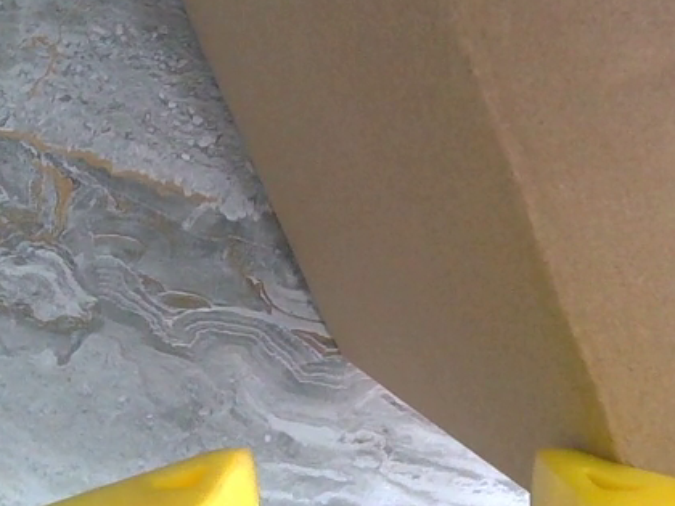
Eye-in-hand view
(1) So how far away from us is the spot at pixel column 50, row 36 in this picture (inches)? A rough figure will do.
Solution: 8 inches
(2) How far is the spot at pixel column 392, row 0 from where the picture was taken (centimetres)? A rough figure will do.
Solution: 9 centimetres
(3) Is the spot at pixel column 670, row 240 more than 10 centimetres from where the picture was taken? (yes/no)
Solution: No
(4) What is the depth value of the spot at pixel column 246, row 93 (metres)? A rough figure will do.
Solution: 0.19 metres
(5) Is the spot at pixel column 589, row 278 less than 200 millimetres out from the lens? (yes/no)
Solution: Yes
